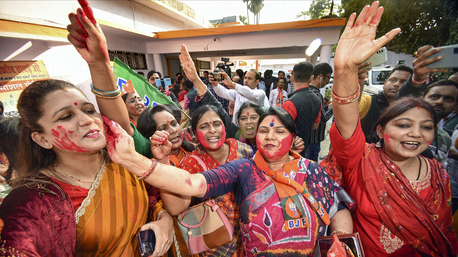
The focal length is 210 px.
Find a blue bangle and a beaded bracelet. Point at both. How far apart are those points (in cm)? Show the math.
Blue bangle: at (106, 91), depth ≈ 49.8 cm
Beaded bracelet: at (106, 93), depth ≈ 49.7 cm
Difference across the image ≈ 0.5 cm
Depth difference = 49.8 − 49.7 = 0.1 cm
Straight-line distance = √(difference across the image² + depth difference²) = √(0.5² + 0.1²) = 0.5 cm
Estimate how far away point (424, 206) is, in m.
0.526
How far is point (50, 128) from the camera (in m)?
0.439
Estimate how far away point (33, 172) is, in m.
0.446
